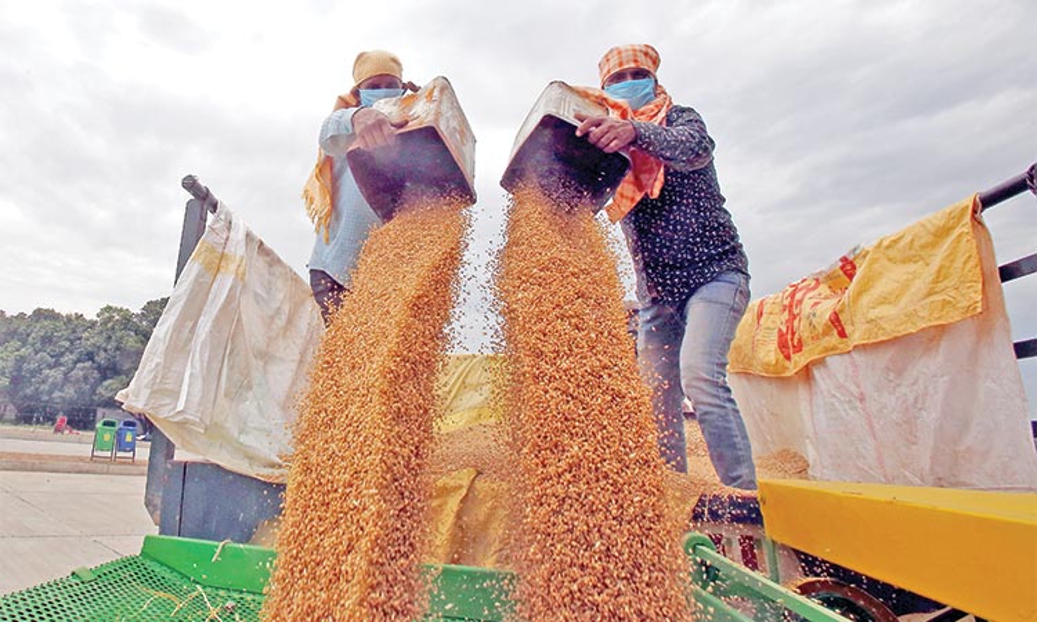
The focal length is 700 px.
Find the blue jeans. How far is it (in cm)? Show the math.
Position in the image: (698, 375)
Edge pixels: (690, 297), (721, 480)
Apparent size = √((721 − 690)² + (480 − 297)²) = 186 px
Real size ≈ 64.9 cm
Depth = focal length × real size ÷ apparent size = 700 × 64.9 ÷ 186 = 244.2 cm
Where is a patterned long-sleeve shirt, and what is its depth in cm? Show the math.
Position in the image: (680, 214)
Edge pixels: (679, 107), (682, 304)
Apparent size = √((682 − 679)² + (304 − 107)²) = 197 px
Real size ≈ 72.5 cm
Depth = focal length × real size ÷ apparent size = 700 × 72.5 ÷ 197 = 257.6 cm
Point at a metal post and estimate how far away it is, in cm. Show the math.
Position in the image: (158, 438)
Edge pixels: (152, 519), (197, 178)
Apparent size = √((197 − 152)² + (519 − 178)²) = 344 px
Real size ≈ 116.2 cm
Depth = focal length × real size ÷ apparent size = 700 × 116.2 ÷ 344 = 236.5 cm
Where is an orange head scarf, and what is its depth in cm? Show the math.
Position in the image: (324, 163)
Edge pixels: (314, 230), (379, 50)
Apparent size = √((379 − 314)² + (230 − 50)²) = 191 px
Real size ≈ 76.7 cm
Depth = focal length × real size ÷ apparent size = 700 × 76.7 ÷ 191 = 281.1 cm
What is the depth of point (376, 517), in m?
1.51
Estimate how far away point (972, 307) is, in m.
2.36
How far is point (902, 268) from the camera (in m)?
2.60
